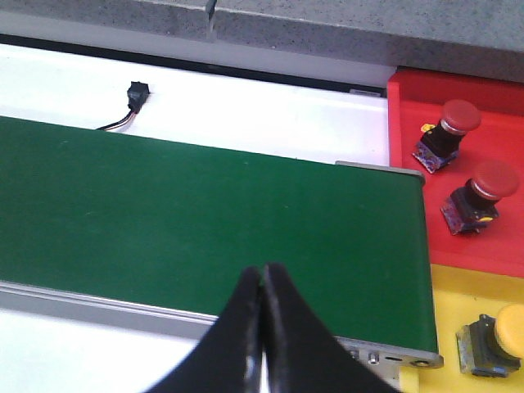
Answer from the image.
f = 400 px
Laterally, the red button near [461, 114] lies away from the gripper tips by 0.19 meters right.
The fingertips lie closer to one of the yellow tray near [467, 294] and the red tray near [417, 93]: the yellow tray.
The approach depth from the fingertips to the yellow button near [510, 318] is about 0.13 meters.
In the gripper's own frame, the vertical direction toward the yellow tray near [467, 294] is down.
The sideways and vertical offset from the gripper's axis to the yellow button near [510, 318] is 0.17 meters right and 0.11 meters down.
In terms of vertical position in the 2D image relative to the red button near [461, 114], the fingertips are further down.
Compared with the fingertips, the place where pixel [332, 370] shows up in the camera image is lower.
